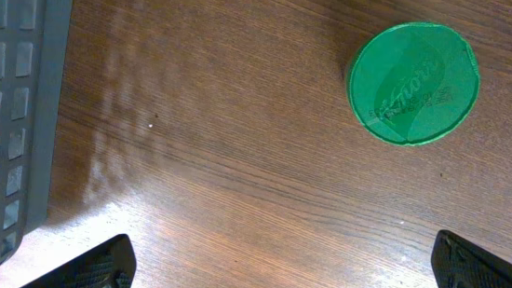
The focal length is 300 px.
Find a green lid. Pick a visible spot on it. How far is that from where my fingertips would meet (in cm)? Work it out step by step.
Where the fingertips would meet: at (282, 249), depth ≈ 9.5 cm
Green lid: at (413, 73), depth ≈ 15.6 cm
Ahead = object depth - fingertip depth = 15.6 - 9.5 = 6.1 cm
Right of the fingertips ≈ 6.8 cm
Down from the fingertips ≈ -7.0 cm
Distance = √(ahead² + right² + down²) = √(6.1² + 6.8² + (-7.0)²) = 11.5 cm
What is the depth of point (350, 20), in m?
0.233
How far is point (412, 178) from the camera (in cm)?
25.6
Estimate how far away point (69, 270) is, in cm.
7.0
